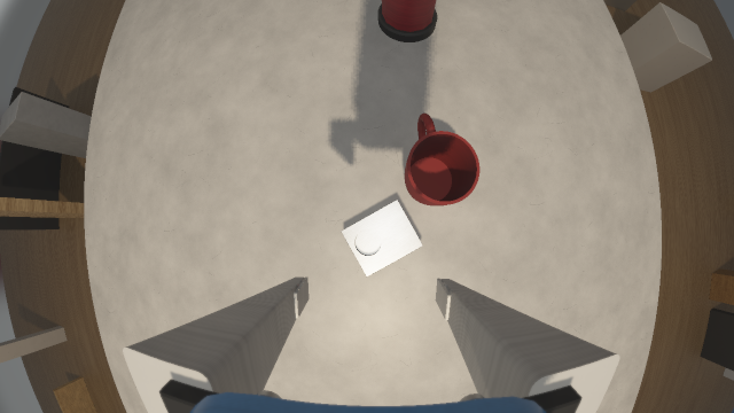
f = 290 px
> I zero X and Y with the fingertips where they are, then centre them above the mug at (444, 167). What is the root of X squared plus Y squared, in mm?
about 105 mm
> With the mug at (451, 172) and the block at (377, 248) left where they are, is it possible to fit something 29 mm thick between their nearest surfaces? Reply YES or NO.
NO
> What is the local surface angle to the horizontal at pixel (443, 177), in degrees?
about 0°
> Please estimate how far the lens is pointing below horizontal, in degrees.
about 86°
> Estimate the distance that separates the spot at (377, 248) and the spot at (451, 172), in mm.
about 135 mm
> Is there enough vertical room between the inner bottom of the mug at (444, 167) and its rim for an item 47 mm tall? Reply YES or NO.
YES
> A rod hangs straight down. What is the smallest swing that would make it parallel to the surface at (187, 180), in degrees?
about 90°
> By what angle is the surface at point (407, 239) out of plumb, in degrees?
about 90°
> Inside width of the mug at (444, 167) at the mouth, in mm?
about 67 mm
